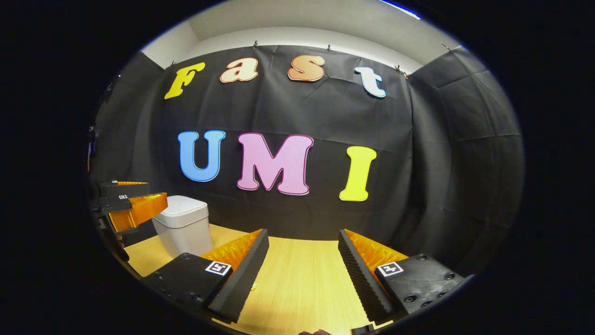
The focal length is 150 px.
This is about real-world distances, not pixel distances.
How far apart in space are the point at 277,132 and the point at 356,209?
2.019ft

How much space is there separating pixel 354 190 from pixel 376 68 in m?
0.908

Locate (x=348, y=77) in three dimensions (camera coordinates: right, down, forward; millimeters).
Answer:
(279, -610, 655)

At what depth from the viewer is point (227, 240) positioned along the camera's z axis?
0.660 m

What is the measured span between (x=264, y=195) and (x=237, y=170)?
0.199 meters

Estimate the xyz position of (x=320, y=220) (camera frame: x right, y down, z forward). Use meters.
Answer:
(0.114, 0.302, 0.763)

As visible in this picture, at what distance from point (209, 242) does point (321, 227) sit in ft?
1.908

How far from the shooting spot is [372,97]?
0.670m

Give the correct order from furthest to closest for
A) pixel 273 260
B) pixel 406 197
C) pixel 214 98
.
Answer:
pixel 406 197 → pixel 214 98 → pixel 273 260

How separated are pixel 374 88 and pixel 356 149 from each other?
1.500 feet

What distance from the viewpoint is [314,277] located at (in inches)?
17.97

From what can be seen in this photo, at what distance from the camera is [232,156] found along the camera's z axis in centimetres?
69.9

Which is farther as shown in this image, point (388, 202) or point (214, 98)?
point (388, 202)

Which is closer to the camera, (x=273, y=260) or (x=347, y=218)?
(x=273, y=260)

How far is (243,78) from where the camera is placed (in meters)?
0.649

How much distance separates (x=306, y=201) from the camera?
74.2cm

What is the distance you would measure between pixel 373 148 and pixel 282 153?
0.465 m

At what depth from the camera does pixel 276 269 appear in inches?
19.46

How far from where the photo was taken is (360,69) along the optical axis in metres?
0.644

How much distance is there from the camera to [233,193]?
730mm

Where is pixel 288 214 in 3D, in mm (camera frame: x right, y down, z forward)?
(-56, 258, 757)

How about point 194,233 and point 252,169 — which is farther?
point 252,169

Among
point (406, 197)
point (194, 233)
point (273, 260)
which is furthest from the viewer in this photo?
point (406, 197)
